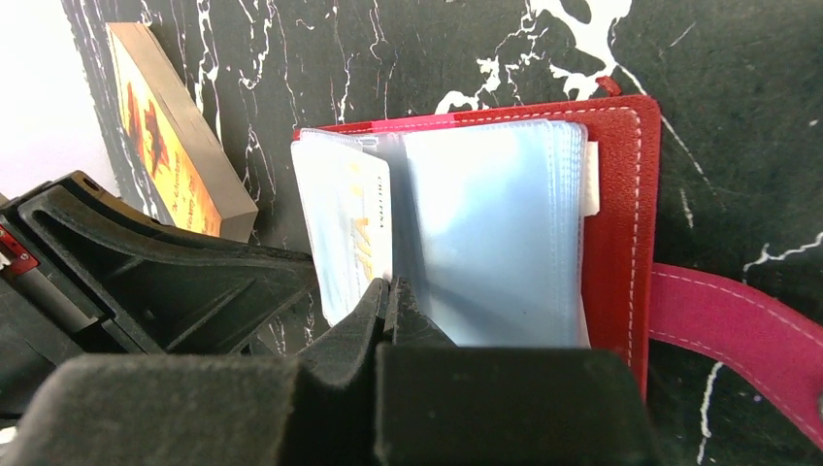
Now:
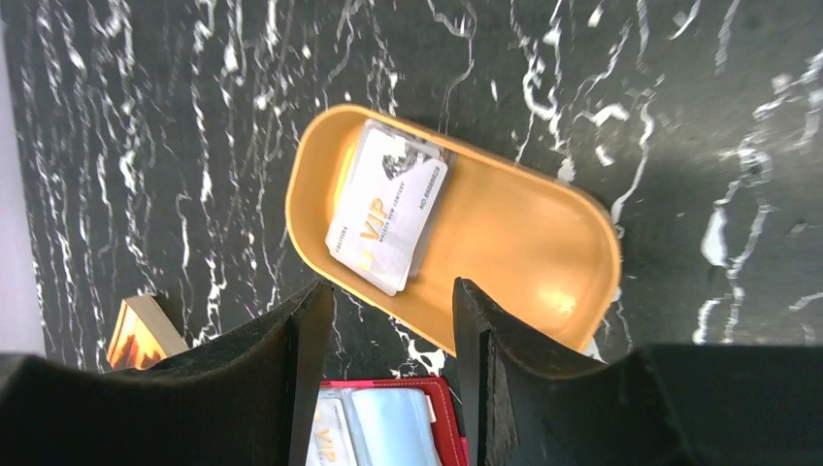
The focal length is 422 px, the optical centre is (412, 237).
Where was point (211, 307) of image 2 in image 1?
[205, 22]
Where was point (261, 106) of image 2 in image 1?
out of view
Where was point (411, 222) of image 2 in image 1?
out of view
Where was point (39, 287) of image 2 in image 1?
[77, 54]
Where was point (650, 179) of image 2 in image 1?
out of view
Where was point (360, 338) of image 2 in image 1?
[428, 6]
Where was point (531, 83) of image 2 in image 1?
out of view
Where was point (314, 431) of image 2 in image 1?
[336, 216]
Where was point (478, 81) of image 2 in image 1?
out of view
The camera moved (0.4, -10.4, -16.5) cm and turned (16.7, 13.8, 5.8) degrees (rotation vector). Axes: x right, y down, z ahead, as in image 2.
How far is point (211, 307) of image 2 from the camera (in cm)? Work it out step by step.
Same point in image 1: (205, 22)
Lens distortion: small
Without the rotation = (205, 22) rotated by (-16.7, -13.8, -5.8) degrees = (72, 166)
Disparity in y = 166 - 307 = -141 px
Pixels from centre = 166 - 237 = -71 px
Depth = (focal length * move down - pixels from centre * move ahead) / disparity = (422 * (-10.4) - (-71) * (-16.5)) / (-141) = (-4388.8 - 1171.5) / (-141) = -5560.3 / (-141) = 39.4 cm
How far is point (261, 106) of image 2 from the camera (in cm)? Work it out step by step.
Same point in image 1: out of view, so can't triangulate
Estimated depth ~ 32.3 cm
